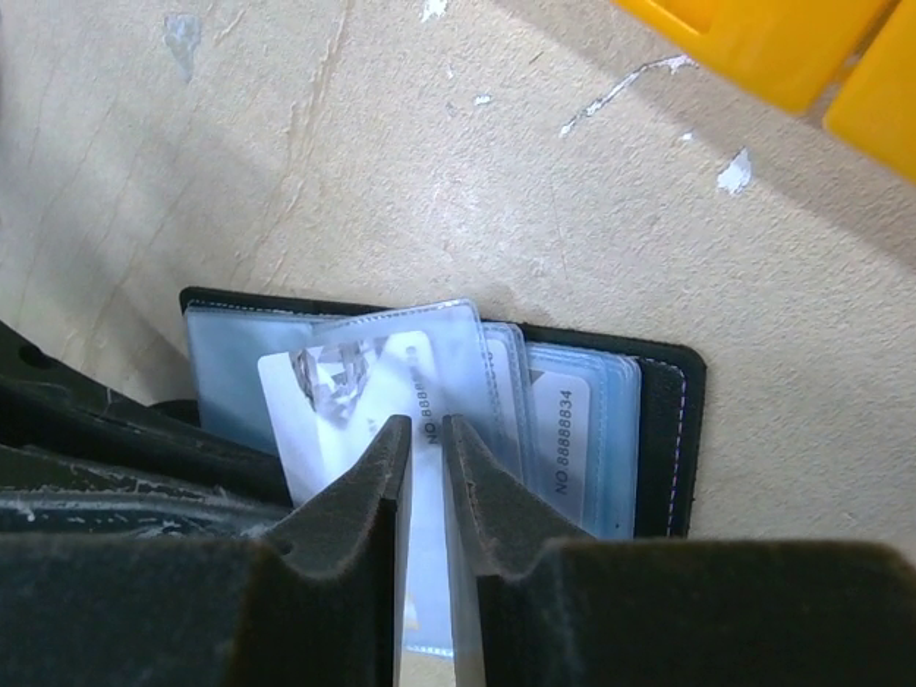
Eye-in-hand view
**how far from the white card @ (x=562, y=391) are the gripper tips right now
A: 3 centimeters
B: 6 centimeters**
A: 3 centimeters

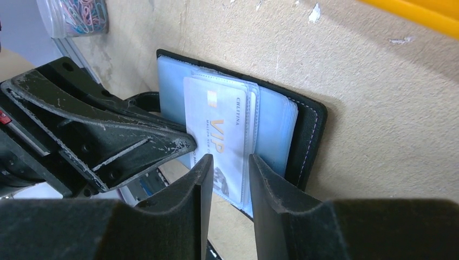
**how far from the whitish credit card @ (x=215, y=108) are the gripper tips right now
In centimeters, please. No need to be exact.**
3 centimeters.

